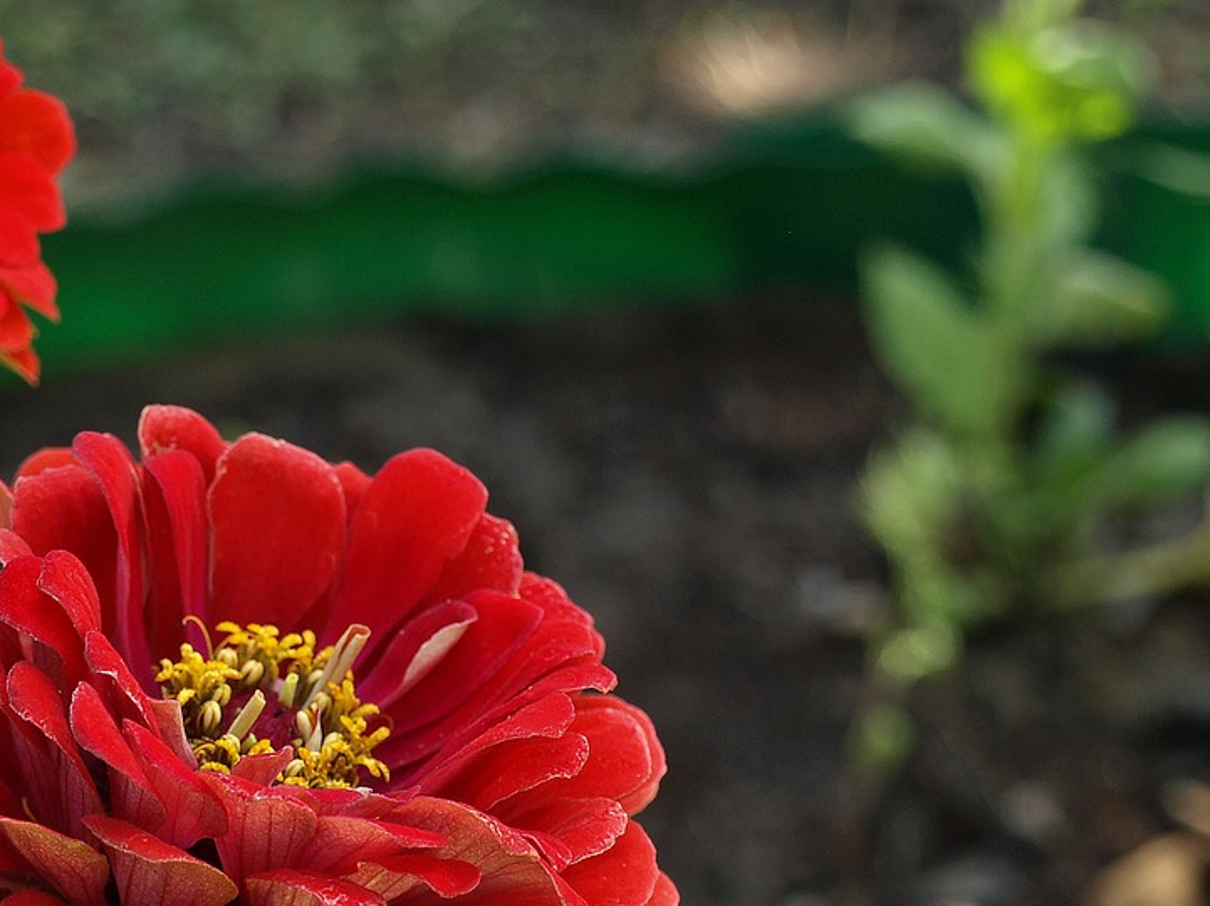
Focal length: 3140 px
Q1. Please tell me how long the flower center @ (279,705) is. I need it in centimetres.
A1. About 2.3 centimetres

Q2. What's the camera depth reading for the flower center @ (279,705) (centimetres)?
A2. About 30.1 centimetres

